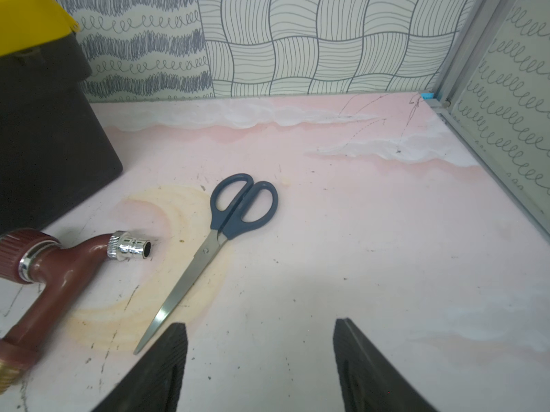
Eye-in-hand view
Q1. Viewing this image upside down (turned, not mirrored), which side of the brown valve fitting at 26,255 is the scissors at 228,225 on, left or right?
A1. Left.

Q2. Would swinging the camera left bring the brown valve fitting at 26,255 closer to the middle of the image?
A2. Yes.

